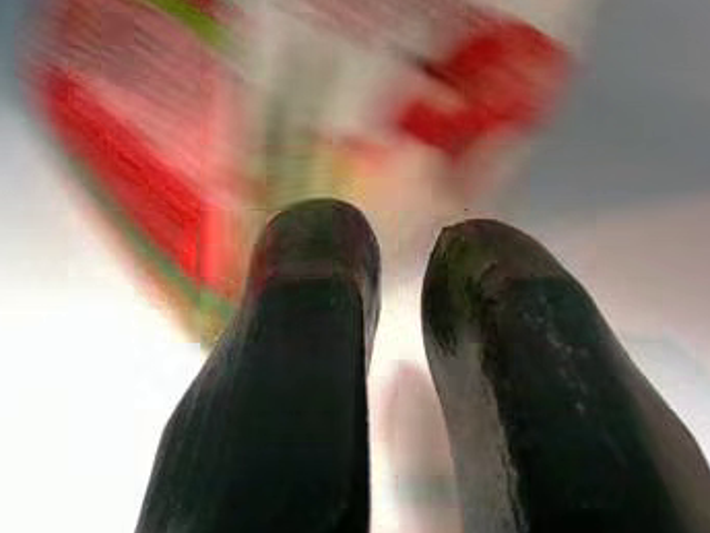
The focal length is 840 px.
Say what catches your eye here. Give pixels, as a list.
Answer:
- carton (314,36)

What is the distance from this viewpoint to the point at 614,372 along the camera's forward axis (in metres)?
0.07

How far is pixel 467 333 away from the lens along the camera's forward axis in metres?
0.08

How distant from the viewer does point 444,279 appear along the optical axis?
0.09m

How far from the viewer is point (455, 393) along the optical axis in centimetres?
8.1

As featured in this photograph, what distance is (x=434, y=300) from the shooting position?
9.3 cm

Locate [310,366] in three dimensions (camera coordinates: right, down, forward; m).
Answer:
(-0.004, 0.008, 0.067)

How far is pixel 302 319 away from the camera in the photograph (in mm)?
73

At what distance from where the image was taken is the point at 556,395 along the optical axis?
67mm

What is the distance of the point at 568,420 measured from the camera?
0.07 metres
